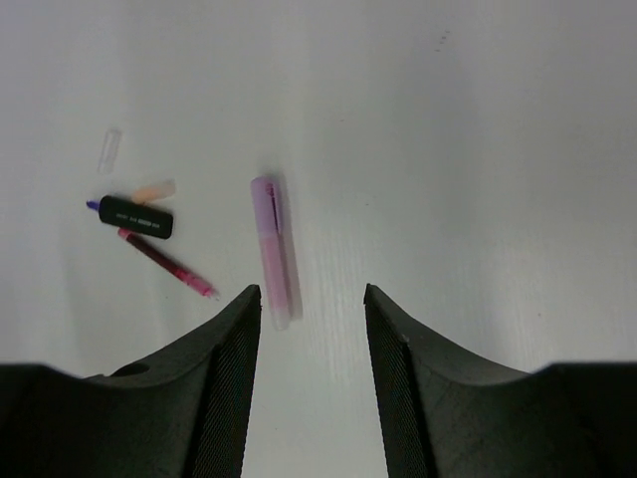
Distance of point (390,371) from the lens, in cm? 9.6
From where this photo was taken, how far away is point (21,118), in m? 0.409
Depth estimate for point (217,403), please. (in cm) 8.2
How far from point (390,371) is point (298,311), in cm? 22.0
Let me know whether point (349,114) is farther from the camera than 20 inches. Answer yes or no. no
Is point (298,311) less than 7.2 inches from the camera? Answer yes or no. no
